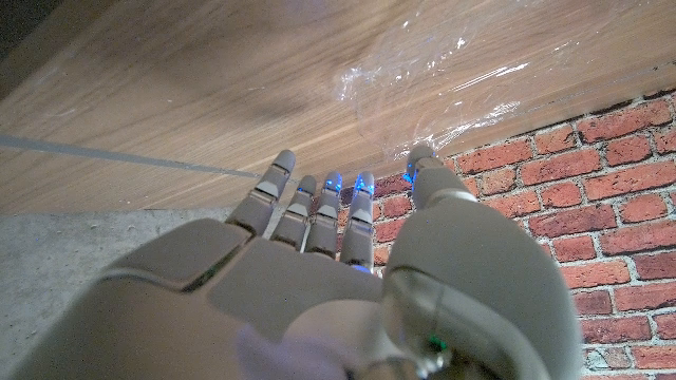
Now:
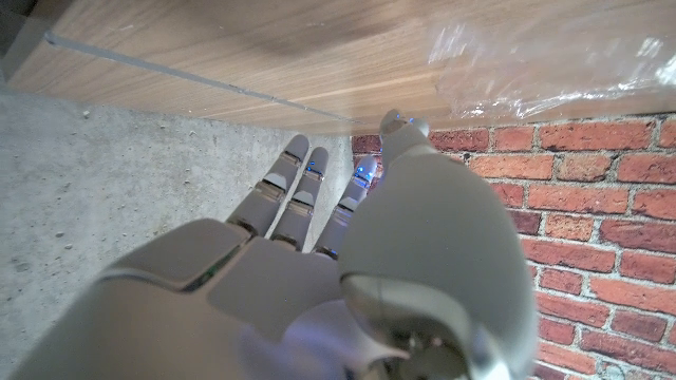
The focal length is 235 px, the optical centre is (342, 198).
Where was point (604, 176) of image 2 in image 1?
[515, 184]
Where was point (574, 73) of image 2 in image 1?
[460, 106]
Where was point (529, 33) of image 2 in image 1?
[419, 78]
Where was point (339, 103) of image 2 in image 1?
hidden
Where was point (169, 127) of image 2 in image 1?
[102, 225]
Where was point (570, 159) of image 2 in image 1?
[487, 177]
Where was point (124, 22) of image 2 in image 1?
[66, 106]
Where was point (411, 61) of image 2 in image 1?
[341, 112]
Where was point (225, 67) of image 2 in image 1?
[172, 141]
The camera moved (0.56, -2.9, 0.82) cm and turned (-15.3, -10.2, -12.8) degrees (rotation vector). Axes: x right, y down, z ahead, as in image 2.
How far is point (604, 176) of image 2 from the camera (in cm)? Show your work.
Match in image 1: (515, 184)
Lens distortion: small
Without the rotation = (515, 184) rotated by (15.3, 10.2, 12.8) degrees = (604, 164)
Parallax in y = 164 - 176 = -12 px
Pixels from centre = 164 - 198 = -34 px
Depth = (focal length * move down - pixels from centre * move ahead) / parallax = (235 * (-2.9) - (-34) * 0.82) / (-12) = (-681.5 - (-27.88)) / (-12) = -653.62 / (-12) = 54.5 cm
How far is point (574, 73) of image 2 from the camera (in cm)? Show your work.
Match in image 1: (460, 106)
Lens distortion: small, but non-square pixels can throw off triangulation
Estimated depth ~ 24.6 cm
